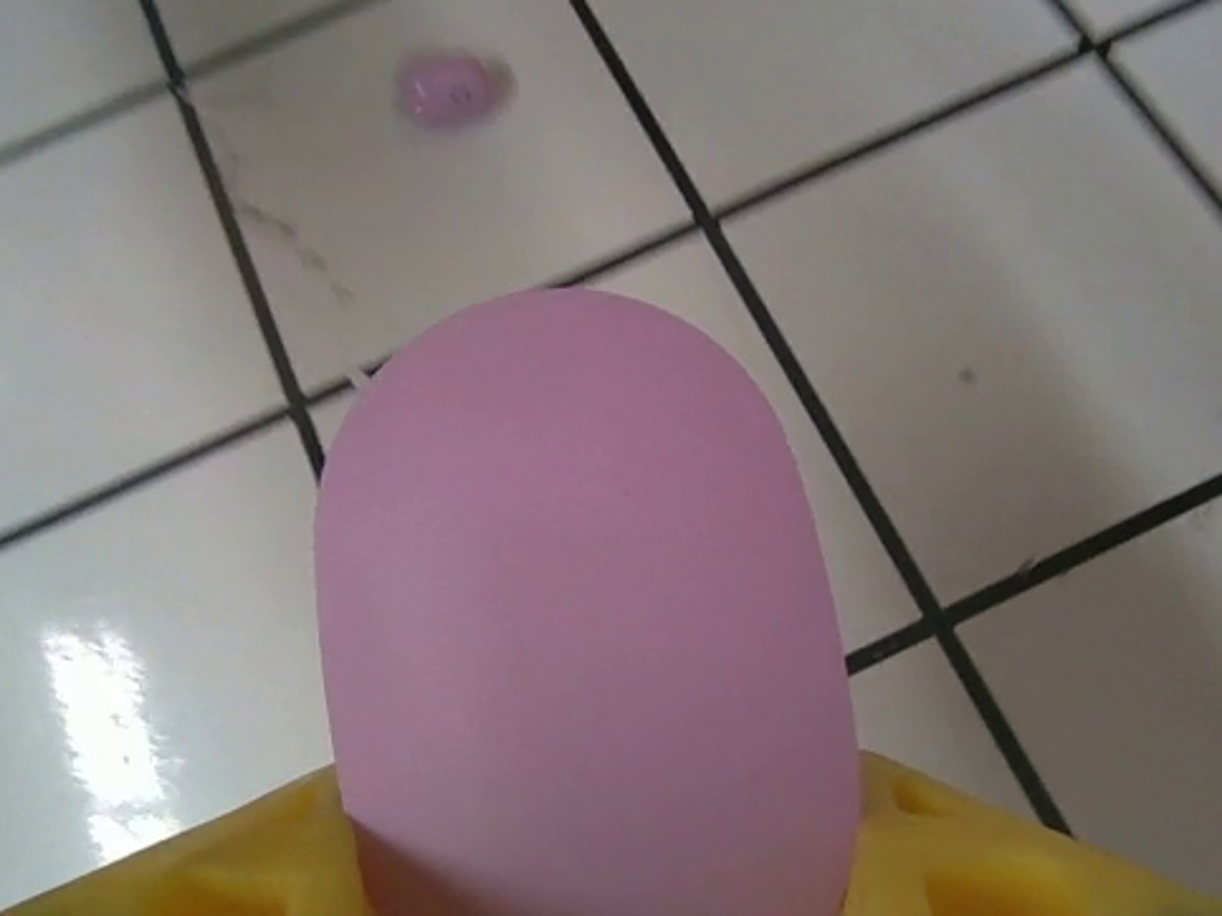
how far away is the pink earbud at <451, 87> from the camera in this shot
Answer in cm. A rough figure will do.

24 cm

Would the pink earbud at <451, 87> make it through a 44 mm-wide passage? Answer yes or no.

yes

